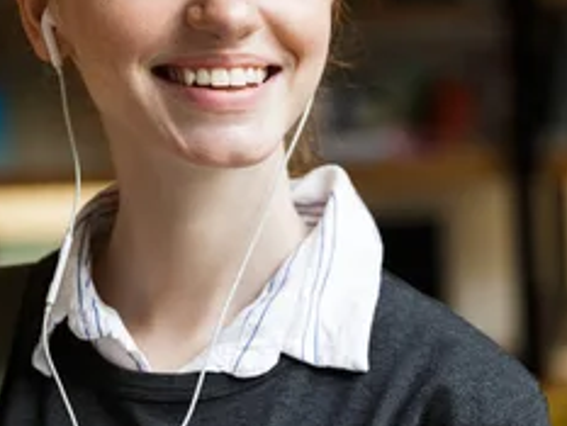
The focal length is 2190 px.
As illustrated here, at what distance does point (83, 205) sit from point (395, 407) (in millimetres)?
272

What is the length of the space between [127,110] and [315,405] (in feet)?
0.65

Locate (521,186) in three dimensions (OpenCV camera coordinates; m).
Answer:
(0.79, -0.09, 7.21)

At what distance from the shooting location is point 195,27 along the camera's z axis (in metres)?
1.21

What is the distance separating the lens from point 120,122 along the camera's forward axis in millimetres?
1262

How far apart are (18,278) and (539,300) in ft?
19.6

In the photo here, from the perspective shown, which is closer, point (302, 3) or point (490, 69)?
point (302, 3)

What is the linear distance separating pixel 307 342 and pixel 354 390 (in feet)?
0.13

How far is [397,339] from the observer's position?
127 centimetres

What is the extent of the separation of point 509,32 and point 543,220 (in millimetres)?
644

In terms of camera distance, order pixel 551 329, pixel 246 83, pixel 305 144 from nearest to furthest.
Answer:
pixel 246 83 → pixel 305 144 → pixel 551 329

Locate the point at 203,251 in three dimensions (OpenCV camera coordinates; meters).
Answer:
(-0.05, 0.02, 1.30)

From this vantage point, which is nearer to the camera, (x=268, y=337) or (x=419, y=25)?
(x=268, y=337)

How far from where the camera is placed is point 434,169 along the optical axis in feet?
24.0

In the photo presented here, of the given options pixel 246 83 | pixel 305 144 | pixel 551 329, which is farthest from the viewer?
pixel 551 329

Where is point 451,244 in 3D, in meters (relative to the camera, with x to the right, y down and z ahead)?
(0.59, 0.11, 7.66)

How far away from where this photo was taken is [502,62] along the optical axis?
24.6 feet

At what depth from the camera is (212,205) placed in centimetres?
128

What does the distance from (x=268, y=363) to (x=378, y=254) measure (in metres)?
0.12

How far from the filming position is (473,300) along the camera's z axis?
7.64 metres

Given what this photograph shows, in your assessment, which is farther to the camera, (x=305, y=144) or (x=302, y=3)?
(x=305, y=144)

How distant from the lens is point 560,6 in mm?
7297

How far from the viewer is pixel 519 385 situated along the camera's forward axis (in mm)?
1220
